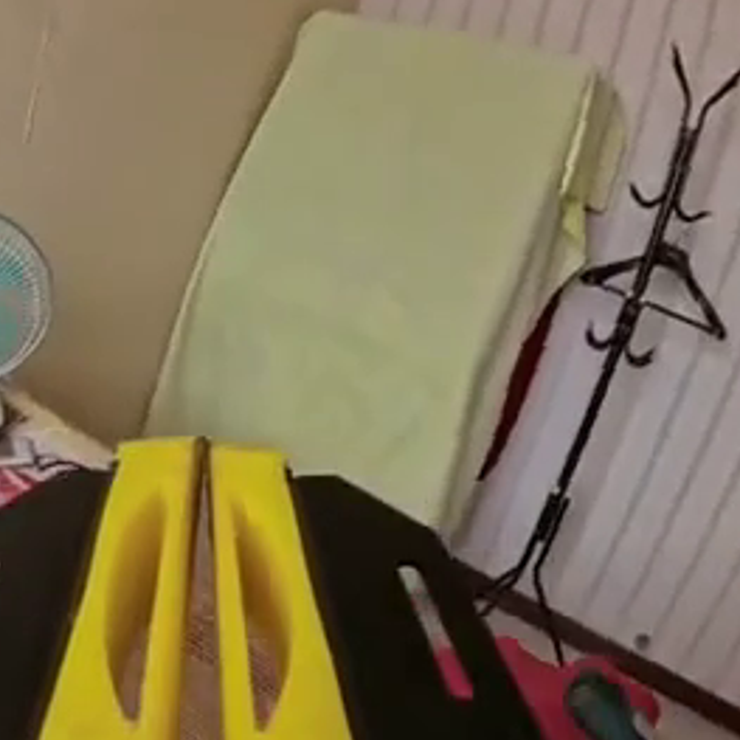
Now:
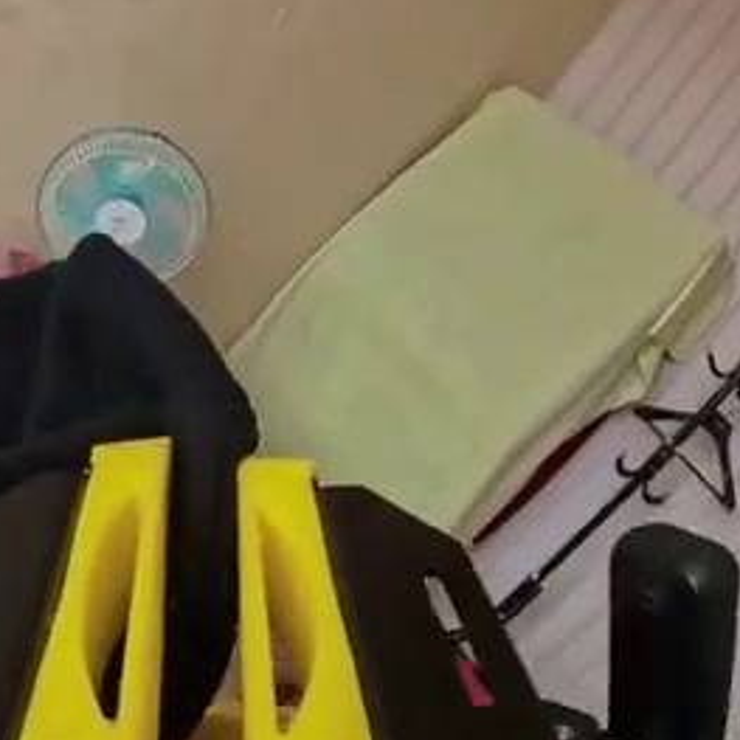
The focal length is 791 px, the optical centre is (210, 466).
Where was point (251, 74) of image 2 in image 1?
[41, 106]
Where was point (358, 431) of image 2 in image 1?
[314, 420]
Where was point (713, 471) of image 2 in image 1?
[687, 305]
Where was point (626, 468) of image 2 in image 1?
[599, 340]
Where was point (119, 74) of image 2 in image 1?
out of view
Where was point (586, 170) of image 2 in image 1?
[427, 59]
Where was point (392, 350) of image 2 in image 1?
[310, 323]
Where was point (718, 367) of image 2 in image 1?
[646, 197]
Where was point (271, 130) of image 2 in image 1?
[90, 155]
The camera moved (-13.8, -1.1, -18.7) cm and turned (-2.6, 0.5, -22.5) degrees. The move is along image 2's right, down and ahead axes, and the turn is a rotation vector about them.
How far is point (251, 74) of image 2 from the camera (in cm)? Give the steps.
Match in image 1: (41, 106)
Lens distortion: too large to triangulate
Depth ≈ 176.5 cm
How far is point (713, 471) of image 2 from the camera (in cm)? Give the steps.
Match in image 1: (687, 305)
Lens distortion: too large to triangulate
Depth ≈ 207.4 cm
